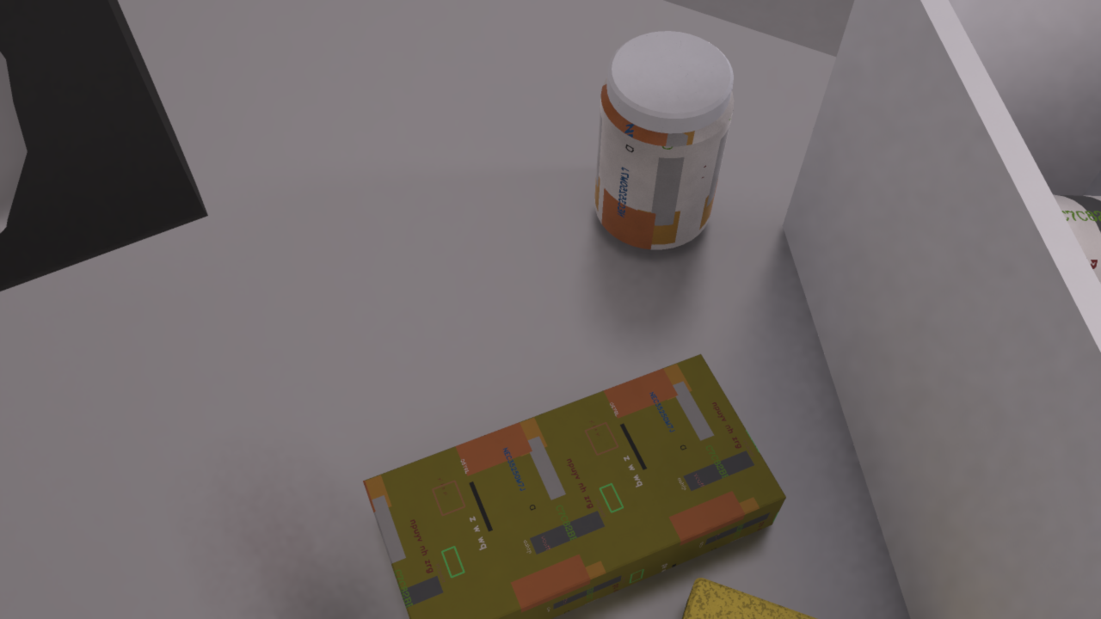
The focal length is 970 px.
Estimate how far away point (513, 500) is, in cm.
47.6
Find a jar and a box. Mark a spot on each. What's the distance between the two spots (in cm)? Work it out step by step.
Jar: at (661, 138), depth ~ 52.5 cm
Box: at (575, 500), depth ~ 47.6 cm
Offset in the image plane ~ 19.3 cm
Depth offset = 52.5 - 47.6 = 4.9 cm
Total distance = sqrt(offset in the image plane**2 + depth offset**2) = sqrt(19.3**2 + 4.9**2) = 19.9 cm
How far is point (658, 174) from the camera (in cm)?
54.5
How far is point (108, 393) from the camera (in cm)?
55.3
